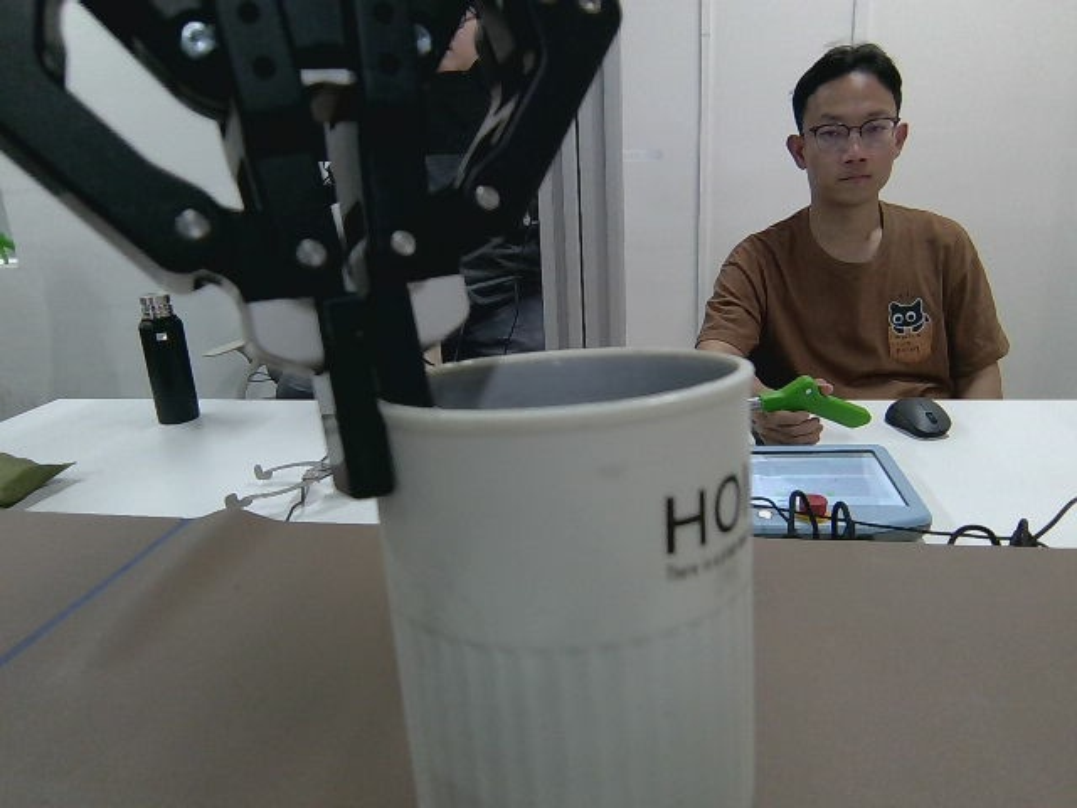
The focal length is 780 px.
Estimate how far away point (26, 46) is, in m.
0.156
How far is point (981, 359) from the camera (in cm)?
144.1
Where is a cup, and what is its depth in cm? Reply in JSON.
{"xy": [566, 526], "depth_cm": 18.3}
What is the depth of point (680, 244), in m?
2.442
